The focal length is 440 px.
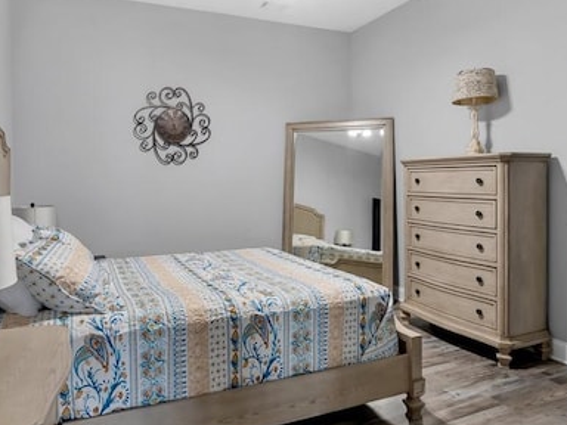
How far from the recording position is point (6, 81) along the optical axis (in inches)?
119

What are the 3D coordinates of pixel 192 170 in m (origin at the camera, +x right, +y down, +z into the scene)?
(-0.84, -0.39, 3.94)

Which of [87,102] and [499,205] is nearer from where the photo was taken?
[499,205]

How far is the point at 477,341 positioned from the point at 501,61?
77.3 inches

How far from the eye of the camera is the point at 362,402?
208 centimetres

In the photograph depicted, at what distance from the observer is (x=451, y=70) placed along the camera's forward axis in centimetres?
350

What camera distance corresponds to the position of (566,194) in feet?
9.12

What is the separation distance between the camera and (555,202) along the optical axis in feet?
9.34

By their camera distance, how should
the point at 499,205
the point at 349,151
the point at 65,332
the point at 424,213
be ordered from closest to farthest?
the point at 65,332 < the point at 499,205 < the point at 424,213 < the point at 349,151

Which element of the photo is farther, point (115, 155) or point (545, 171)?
point (115, 155)

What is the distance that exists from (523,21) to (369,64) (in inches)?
65.5

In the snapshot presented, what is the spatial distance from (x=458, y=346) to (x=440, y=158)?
1.30 metres

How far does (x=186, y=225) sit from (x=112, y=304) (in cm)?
218

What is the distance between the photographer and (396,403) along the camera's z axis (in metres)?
2.37

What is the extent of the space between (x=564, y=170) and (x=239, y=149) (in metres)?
2.57

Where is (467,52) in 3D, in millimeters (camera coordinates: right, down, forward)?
(1395, -1231, 3346)

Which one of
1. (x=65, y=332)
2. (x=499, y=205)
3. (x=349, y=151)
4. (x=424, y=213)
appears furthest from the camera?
(x=349, y=151)

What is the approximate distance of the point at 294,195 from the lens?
4312 millimetres

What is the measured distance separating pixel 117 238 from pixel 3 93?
1.41 metres

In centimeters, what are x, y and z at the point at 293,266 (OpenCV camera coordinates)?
(5, 32, 267)

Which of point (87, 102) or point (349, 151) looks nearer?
point (87, 102)

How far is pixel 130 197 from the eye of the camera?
3722mm

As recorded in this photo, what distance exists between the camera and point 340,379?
203 cm
